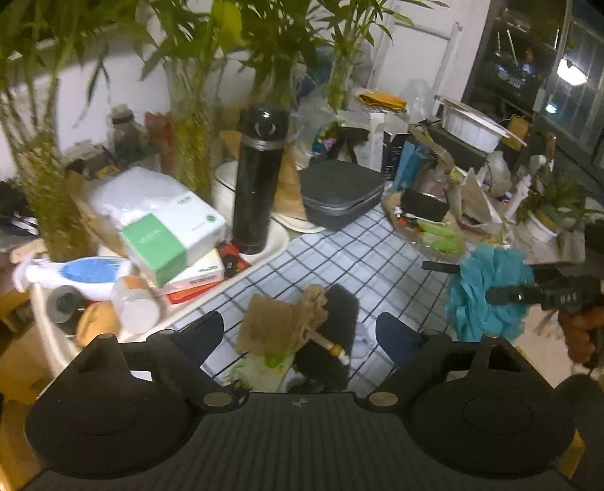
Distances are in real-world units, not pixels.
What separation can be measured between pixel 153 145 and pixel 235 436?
30.96 inches

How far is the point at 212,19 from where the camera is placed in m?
0.259

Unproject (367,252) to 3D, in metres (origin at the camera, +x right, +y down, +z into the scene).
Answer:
(0.130, 0.002, 0.528)

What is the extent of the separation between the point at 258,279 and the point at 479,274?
12.34 inches

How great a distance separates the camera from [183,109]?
365 mm

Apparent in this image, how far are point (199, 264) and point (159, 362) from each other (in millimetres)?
324

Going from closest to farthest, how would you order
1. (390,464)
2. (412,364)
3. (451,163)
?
(390,464), (412,364), (451,163)

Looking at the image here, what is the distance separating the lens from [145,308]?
297 millimetres

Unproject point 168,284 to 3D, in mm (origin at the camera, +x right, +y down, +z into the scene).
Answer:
(-180, 46, 354)

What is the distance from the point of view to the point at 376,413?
2.13 inches

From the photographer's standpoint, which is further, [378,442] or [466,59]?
[466,59]

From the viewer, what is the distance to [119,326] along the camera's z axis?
11.48 inches

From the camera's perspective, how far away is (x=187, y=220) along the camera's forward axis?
0.364 m

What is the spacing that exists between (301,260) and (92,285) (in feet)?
1.106

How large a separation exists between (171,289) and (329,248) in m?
0.287

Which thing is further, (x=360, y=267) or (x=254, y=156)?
(x=360, y=267)

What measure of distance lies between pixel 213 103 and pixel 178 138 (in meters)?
0.081

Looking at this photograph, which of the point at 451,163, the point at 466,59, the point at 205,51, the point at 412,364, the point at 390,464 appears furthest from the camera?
the point at 466,59

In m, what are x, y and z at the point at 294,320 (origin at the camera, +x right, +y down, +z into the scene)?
(-0.006, 0.088, 0.353)

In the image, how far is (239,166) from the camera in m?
0.379

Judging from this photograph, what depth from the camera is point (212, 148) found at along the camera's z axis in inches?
17.23

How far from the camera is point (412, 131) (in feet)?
2.126

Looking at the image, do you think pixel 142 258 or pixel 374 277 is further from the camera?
pixel 374 277
